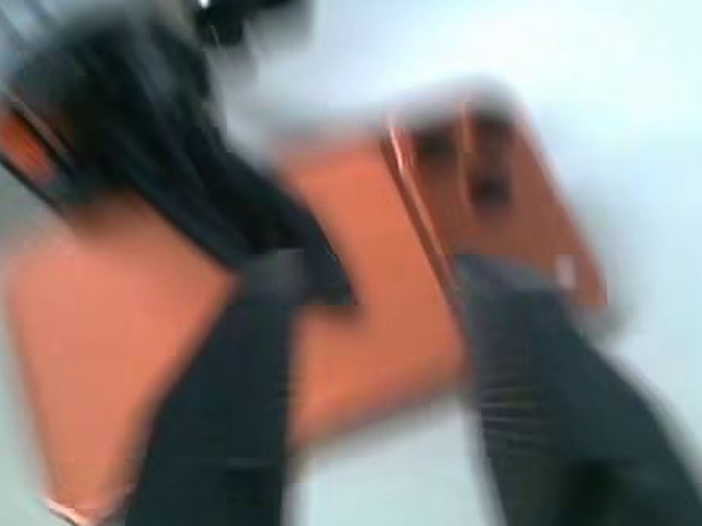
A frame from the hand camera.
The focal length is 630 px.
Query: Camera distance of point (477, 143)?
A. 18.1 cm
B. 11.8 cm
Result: A. 18.1 cm
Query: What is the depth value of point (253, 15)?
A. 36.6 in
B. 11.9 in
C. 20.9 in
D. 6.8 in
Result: D. 6.8 in
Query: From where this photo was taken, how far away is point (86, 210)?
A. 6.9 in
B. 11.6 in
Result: A. 6.9 in
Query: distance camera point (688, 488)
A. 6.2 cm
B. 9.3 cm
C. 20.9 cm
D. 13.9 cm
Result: A. 6.2 cm
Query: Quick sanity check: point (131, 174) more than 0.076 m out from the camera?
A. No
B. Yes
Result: B. Yes
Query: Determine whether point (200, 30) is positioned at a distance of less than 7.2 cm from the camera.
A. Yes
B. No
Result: B. No
